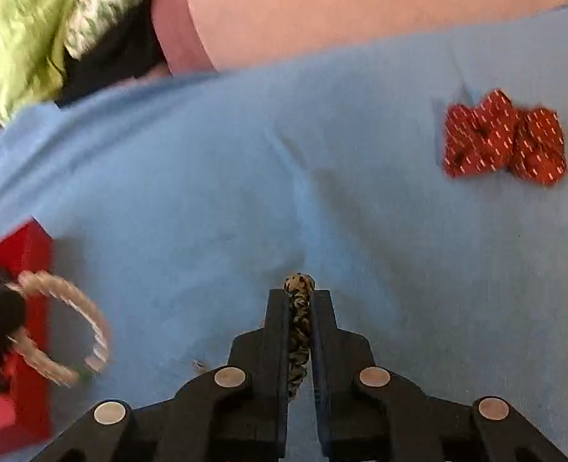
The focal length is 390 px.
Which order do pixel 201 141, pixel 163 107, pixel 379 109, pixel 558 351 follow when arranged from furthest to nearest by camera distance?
pixel 163 107 > pixel 201 141 > pixel 379 109 > pixel 558 351

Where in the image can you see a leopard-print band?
[298, 332]

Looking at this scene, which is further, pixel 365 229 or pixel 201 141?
pixel 201 141

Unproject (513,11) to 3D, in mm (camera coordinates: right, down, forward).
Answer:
(307, -287, 384)

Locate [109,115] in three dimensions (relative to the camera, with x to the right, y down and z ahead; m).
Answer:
(-0.271, -0.173, 0.532)

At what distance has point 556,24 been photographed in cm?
33.0

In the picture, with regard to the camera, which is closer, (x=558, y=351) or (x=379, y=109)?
(x=558, y=351)

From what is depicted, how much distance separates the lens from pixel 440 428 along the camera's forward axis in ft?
0.230

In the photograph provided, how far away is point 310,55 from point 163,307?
37.2 cm

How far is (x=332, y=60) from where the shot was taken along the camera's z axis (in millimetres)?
434

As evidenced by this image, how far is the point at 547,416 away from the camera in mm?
136

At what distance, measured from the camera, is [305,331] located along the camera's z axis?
0.402 ft

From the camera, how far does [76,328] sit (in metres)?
0.281

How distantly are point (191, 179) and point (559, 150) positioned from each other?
313 millimetres

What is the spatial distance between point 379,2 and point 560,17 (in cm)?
24.6

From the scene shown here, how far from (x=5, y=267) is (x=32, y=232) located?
0.277ft

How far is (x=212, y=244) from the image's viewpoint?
29.2cm

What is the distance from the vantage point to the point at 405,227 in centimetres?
24.0
